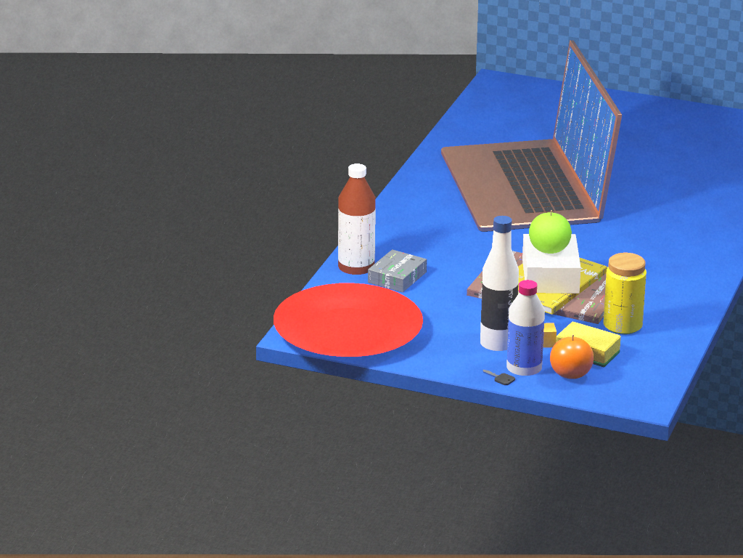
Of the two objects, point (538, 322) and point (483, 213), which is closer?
point (538, 322)

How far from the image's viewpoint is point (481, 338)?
14.183 feet

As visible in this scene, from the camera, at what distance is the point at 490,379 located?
4.228 metres

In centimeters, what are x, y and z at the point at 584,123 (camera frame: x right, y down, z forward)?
(39.8, -29.1, 481.2)

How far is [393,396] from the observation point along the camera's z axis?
18.473ft

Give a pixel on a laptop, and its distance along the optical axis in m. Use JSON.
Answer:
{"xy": [546, 165], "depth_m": 4.902}

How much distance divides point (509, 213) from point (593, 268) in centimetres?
27.1

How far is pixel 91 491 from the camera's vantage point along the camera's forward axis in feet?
17.348

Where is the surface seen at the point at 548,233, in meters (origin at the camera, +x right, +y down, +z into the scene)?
(0.304, -0.078, 4.411)

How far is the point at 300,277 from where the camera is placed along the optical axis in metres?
6.100

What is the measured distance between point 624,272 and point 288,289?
1853 millimetres

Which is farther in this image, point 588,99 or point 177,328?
point 177,328

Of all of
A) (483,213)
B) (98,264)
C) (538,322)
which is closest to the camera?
(538,322)

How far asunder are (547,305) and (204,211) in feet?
7.011

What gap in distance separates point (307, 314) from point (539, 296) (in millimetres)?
400

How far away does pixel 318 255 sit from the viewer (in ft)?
20.343

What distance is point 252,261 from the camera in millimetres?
6168

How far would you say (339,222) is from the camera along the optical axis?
4.515 meters

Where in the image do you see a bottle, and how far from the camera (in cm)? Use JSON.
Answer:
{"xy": [356, 224], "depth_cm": 449.1}
